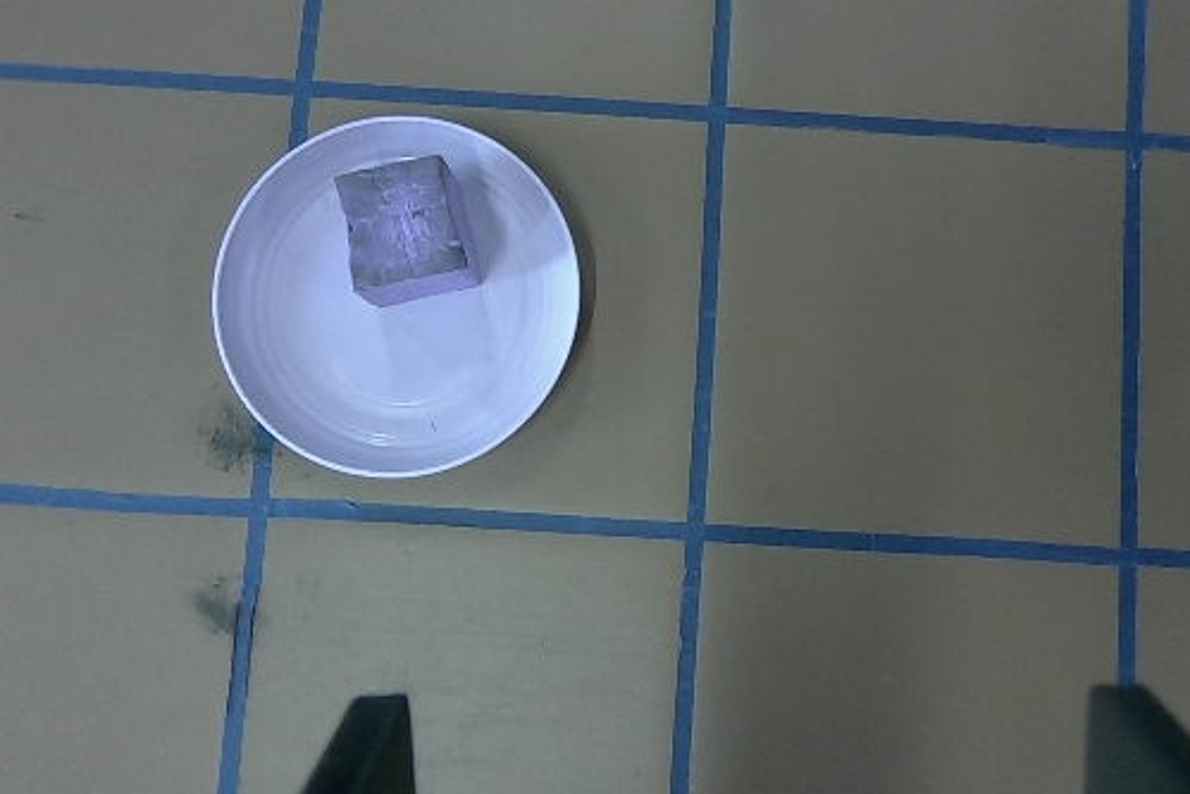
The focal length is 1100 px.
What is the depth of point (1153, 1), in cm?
65.7
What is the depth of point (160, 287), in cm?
62.6
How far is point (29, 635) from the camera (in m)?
0.60
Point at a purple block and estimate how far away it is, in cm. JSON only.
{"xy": [406, 227], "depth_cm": 56.0}
